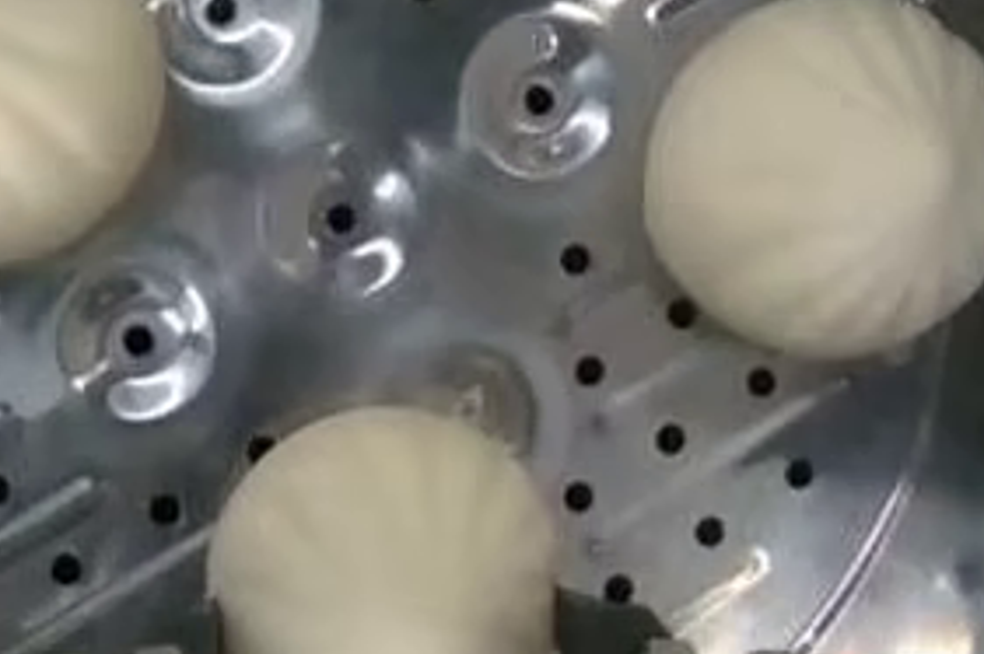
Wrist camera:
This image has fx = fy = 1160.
<question>Depth estimate for the small cream-white steamed baozi at column 831, row 148, please. Use metres. Number only.</question>
<answer>0.209</answer>
<question>Looking at the picture, what's the actual width of the small cream-white steamed baozi at column 831, row 148? Use metres. Number only.</question>
<answer>0.070</answer>
